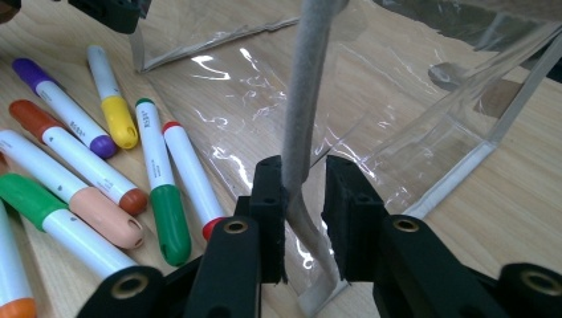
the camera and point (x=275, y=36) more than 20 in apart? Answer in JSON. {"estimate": false}
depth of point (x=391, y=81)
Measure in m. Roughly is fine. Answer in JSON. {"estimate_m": 0.28}
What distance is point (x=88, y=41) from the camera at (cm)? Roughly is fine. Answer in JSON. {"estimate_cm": 28}
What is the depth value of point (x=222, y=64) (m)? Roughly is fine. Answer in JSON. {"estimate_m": 0.27}
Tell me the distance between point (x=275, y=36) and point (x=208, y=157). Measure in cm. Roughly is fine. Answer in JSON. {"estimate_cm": 18}
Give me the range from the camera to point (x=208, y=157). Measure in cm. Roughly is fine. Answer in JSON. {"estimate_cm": 21}
